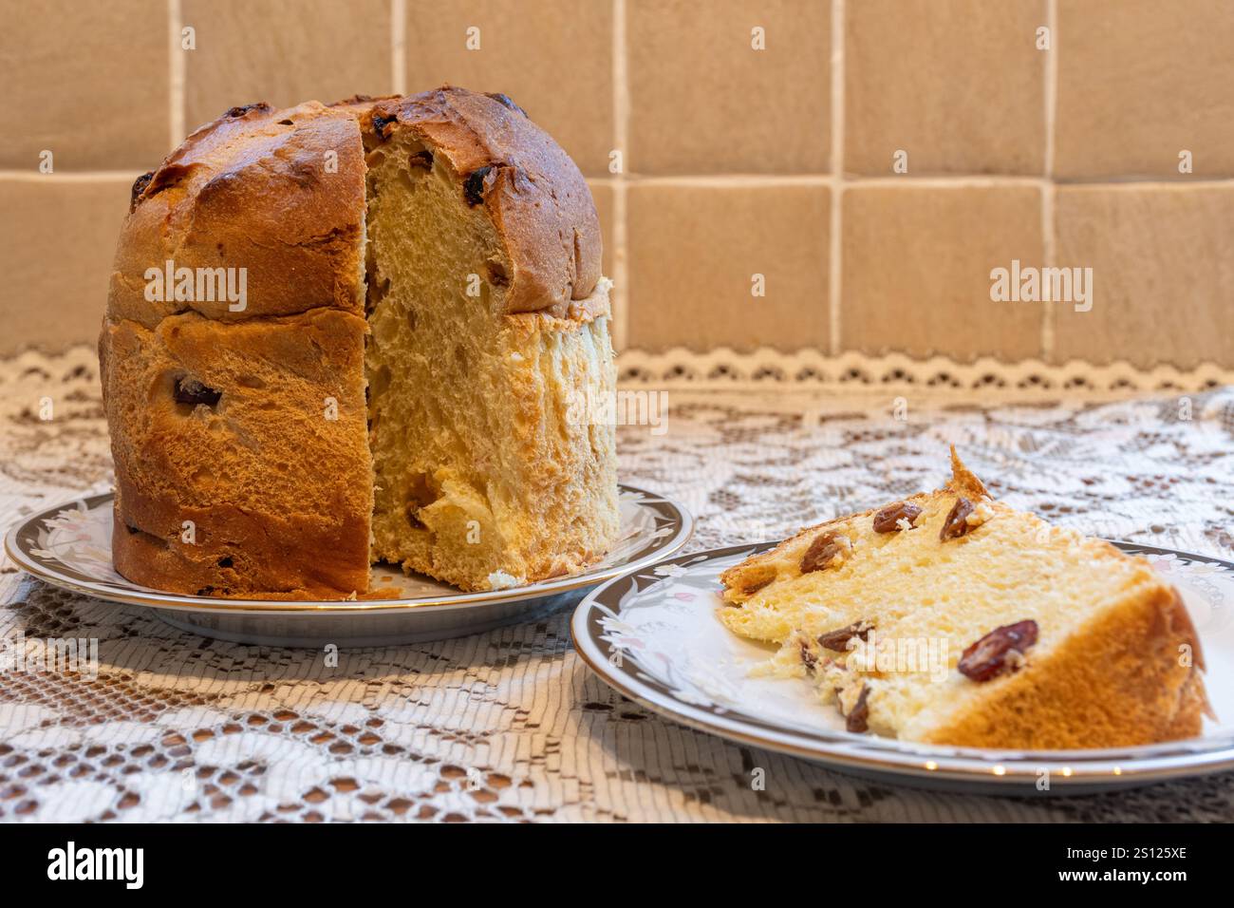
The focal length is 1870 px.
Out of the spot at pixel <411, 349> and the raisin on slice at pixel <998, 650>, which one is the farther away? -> spot at pixel <411, 349>
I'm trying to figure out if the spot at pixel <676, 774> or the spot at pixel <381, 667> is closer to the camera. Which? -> spot at pixel <676, 774>
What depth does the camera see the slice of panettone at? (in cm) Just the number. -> 48.6
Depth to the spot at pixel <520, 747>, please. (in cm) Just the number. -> 49.7
